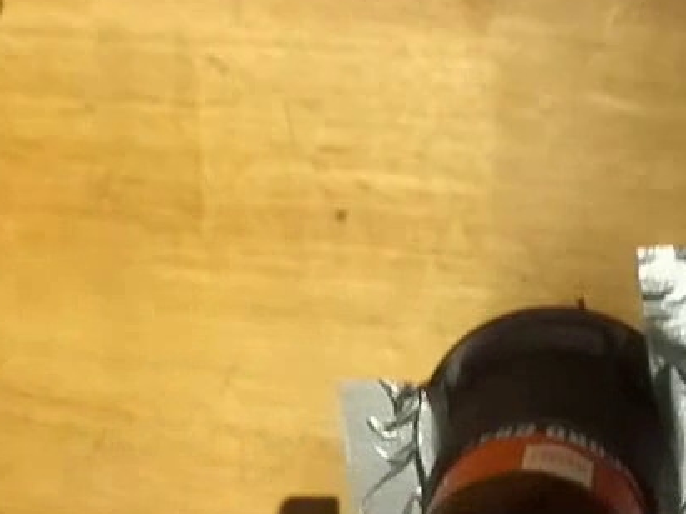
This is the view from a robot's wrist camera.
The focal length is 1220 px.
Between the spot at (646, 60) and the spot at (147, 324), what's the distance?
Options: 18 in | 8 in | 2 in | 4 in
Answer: 8 in
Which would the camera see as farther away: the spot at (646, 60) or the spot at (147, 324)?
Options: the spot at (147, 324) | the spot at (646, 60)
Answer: the spot at (147, 324)
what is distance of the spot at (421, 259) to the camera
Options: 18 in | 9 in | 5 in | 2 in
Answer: 18 in
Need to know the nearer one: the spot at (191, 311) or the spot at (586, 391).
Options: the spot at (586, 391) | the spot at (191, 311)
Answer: the spot at (586, 391)
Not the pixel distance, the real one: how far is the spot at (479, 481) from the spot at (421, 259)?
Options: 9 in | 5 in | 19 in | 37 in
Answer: 5 in
